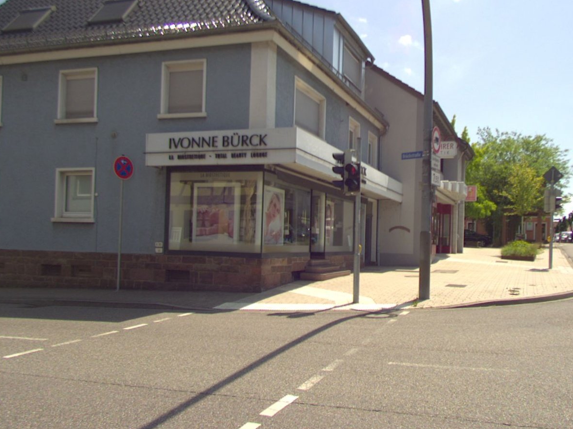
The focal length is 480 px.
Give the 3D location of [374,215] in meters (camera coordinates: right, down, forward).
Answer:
(3.85, 0.03, 20.63)

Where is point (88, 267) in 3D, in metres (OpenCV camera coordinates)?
(-5.44, 1.44, 13.68)

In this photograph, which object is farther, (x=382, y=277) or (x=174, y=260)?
(x=382, y=277)

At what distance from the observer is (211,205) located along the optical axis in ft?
42.6

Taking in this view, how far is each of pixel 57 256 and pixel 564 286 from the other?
14.0 metres

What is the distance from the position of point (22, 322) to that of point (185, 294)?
3.74m

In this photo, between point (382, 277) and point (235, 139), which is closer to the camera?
point (235, 139)

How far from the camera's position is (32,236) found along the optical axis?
14206 millimetres

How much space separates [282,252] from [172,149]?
3731 millimetres

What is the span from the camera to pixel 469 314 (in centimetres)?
889

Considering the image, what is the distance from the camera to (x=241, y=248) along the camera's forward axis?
12.1 meters

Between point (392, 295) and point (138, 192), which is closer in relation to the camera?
point (392, 295)

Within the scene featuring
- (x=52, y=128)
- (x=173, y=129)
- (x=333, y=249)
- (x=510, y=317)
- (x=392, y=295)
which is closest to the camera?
(x=510, y=317)

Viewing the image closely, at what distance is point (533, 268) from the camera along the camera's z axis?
18.8 meters

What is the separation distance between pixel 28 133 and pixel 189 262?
6361mm

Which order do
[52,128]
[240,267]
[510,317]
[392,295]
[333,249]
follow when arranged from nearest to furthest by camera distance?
[510,317]
[392,295]
[240,267]
[52,128]
[333,249]

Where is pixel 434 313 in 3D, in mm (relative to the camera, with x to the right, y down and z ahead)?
(2851, 1849, 9029)

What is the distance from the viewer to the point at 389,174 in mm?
20625

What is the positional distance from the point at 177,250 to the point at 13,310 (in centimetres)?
381

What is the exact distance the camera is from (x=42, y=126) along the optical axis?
46.8ft

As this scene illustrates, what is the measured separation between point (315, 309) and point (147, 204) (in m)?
5.76

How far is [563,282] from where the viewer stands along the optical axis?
13.7 meters

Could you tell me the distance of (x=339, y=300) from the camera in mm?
10608
